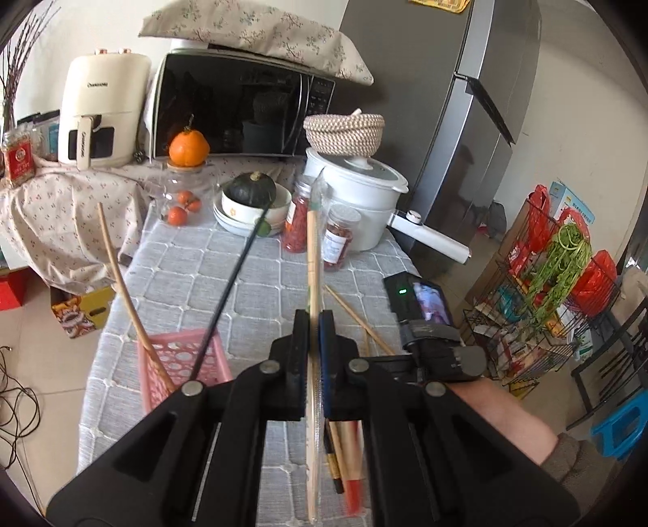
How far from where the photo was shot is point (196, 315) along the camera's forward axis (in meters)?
0.315

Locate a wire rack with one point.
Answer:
[547, 292]

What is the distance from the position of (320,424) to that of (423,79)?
30.77 inches

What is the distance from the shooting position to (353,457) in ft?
0.680

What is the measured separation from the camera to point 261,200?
1.570 feet

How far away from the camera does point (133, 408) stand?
18.1cm

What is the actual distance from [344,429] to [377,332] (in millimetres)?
179

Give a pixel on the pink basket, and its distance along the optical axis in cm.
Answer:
(179, 357), 19.4 cm

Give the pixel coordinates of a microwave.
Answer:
[242, 106]

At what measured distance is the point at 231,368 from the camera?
0.271m

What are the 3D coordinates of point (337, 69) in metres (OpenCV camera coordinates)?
(0.062, -0.479, 0.512)

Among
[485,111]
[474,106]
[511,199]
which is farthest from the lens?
[511,199]

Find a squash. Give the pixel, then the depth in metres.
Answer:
[252, 198], 0.470 metres

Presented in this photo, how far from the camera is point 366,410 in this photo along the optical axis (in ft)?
0.205

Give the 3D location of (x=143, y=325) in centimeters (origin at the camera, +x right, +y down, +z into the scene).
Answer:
(-22.9, 9.5, 27.2)

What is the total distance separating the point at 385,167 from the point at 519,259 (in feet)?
1.377

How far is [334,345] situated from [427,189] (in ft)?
2.107

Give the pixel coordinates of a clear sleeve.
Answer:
(313,251)

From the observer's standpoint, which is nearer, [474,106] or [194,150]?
[194,150]

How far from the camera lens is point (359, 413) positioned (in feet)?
0.216

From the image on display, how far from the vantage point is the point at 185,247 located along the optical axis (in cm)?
41.8

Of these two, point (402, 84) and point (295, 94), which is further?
point (402, 84)

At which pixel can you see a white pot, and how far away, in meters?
(357, 202), 0.461 meters
